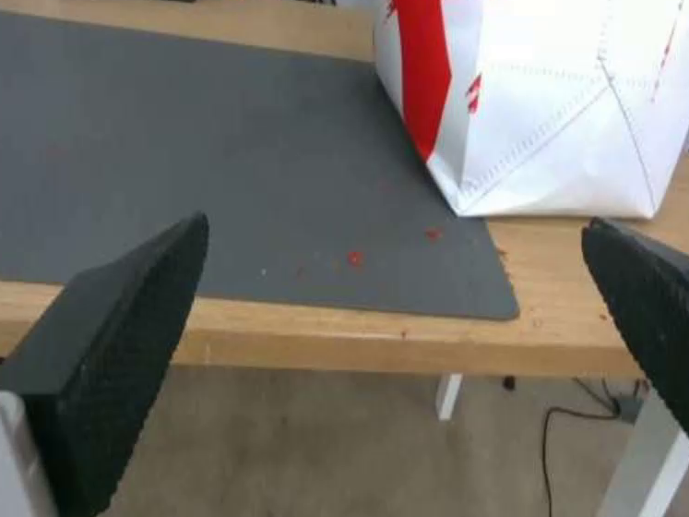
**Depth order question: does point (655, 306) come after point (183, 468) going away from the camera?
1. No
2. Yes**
1.

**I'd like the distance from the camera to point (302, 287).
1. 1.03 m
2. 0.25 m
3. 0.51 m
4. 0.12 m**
2.

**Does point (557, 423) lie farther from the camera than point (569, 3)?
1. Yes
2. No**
1.

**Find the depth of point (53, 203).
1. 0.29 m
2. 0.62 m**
1.

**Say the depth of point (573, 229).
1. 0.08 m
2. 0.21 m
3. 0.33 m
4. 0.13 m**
3.

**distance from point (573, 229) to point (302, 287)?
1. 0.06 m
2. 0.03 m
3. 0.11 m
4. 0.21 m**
4.

